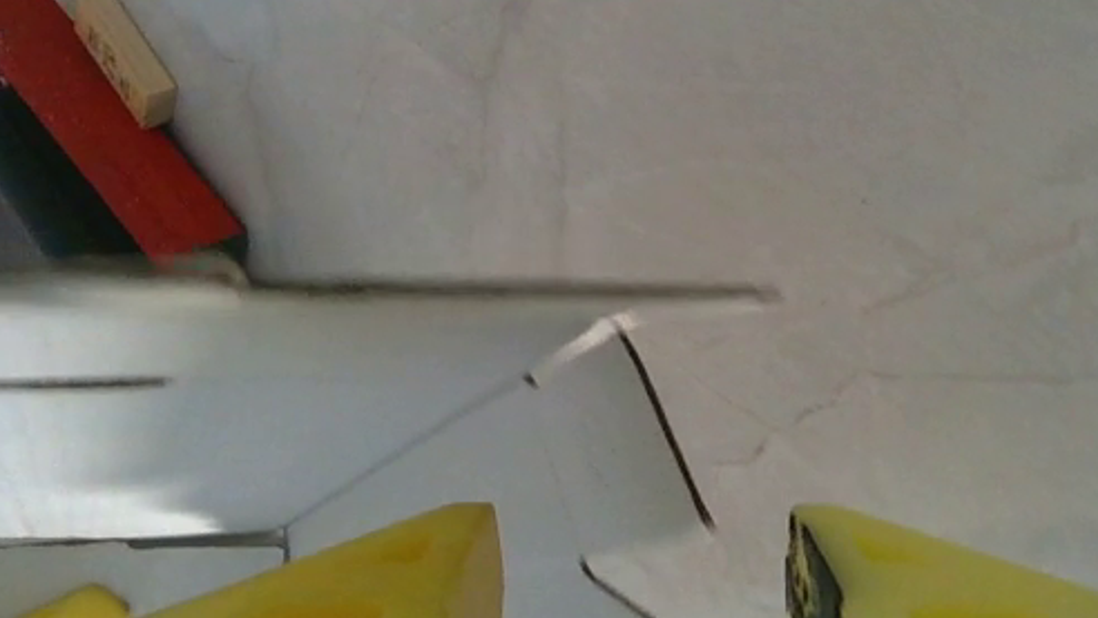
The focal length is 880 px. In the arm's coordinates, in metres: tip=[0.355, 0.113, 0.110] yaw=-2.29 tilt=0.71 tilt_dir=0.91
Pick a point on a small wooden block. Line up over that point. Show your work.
Small wooden block: at (110, 32)
Spot straight below the gripper: (994, 214)
Offset right in the image ≈ -0.380 m
Offset up in the image ≈ -0.031 m, after correcting for the viewing angle (in raw pixels, the point is above the landing spot)
Image right, in the arm's axes = (cos(yaw), sin(yaw)) = (cos(-2.29), sin(-2.29)) = (-0.659, -0.752)
Image up, in the arm's axes = (-sin(yaw), cos(yaw)) = (0.752, -0.659)
Move = offset right · image right + offset up · image up = -0.380 · (-0.659, -0.752) + (-0.031) · (0.752, -0.659) = (0.227, 0.306) m
New position = tip + move = (0.355, 0.113) + (0.227, 0.306) = (0.582, 0.419) m
Distance to move = √(0.227² + 0.306²) = 0.381 m
Lined up before moving (within 0.02 m)? 0.381 ≥ 0.02, so no
